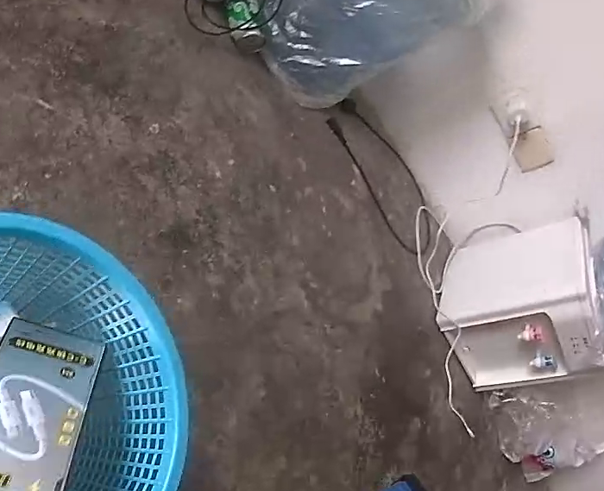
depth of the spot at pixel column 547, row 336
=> roughly 105.8 centimeters
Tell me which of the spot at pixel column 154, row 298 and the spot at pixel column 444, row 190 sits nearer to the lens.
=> the spot at pixel column 154, row 298
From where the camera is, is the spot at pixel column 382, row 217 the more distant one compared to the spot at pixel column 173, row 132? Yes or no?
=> yes
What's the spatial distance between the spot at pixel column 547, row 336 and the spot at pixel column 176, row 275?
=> roughly 81.7 centimeters
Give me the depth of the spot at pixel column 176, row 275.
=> roughly 65.6 centimeters
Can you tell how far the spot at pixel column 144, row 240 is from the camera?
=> roughly 63.6 centimeters
